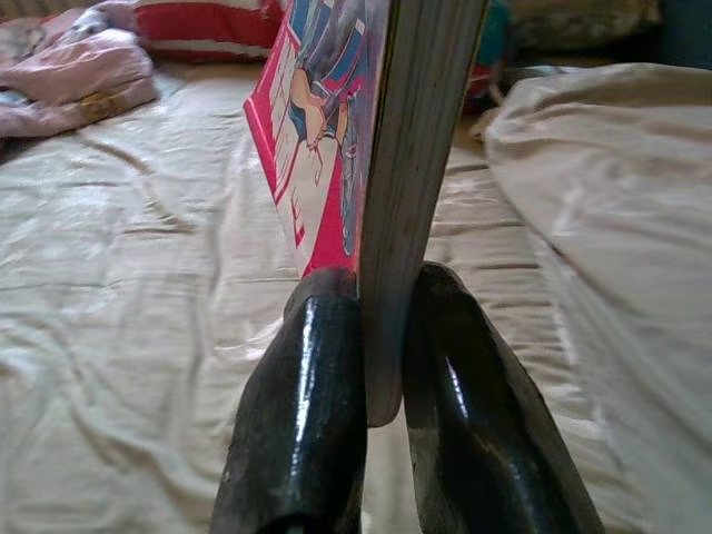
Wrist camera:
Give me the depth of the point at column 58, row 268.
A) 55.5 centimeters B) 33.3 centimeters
A
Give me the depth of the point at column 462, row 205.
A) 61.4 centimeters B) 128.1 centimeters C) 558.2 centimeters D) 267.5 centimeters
A
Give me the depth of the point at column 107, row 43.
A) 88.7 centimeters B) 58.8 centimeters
A
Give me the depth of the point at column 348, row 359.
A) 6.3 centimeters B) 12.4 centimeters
A
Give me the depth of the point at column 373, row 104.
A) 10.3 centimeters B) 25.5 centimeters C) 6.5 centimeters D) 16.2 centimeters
C
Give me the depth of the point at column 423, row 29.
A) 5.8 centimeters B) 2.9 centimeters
A
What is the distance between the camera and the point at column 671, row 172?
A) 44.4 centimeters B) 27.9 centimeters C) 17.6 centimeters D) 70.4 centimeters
A
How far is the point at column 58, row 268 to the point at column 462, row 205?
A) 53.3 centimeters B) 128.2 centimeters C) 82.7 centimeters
A
